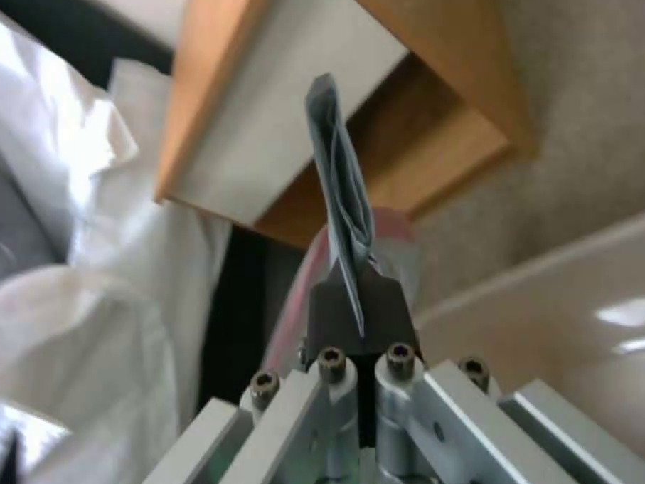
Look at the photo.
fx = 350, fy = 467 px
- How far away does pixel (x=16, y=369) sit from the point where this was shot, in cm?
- 33.2 cm
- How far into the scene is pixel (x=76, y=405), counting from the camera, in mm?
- 403 mm
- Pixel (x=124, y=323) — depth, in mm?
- 449 mm
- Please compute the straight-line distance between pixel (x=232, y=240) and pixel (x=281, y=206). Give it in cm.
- 10.9 cm
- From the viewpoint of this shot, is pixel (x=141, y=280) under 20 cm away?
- No
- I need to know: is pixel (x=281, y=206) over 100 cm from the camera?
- No
